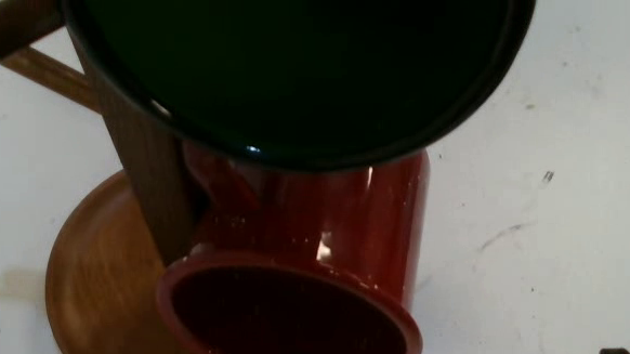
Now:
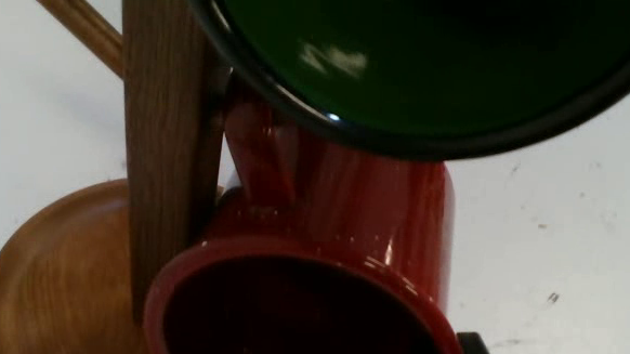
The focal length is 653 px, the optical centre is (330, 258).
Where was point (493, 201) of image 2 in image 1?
hidden
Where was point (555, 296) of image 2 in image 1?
[550, 174]
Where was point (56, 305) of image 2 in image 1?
[109, 291]
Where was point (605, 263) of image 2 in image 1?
[595, 130]
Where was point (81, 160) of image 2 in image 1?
[93, 151]
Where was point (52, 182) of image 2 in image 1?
[74, 178]
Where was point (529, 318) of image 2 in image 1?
[527, 202]
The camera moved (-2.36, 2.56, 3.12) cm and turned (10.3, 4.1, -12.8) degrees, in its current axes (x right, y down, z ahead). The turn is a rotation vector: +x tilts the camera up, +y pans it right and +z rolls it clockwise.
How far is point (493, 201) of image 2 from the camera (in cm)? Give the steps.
Same point in image 1: hidden, so can't triangulate
Depth ≈ 39.3 cm
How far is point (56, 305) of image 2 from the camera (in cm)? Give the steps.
Same point in image 1: (109, 291)
Lens distortion: small
With the camera's turn undone = (109, 291) rotated by (-10.3, -4.1, 12.8) degrees = (36, 354)
Shift in y = 354 - 305 = 49 px
Pixels from centre = 354 - 258 = 96 px
Depth = (focal length × move down - pixels from centre × move ahead) / shift = (653 × 2.56 - 96 × 3.12) / 49 = (1671.68 - 299.52) / 49 = 1372.16 / 49 = 28.0 cm
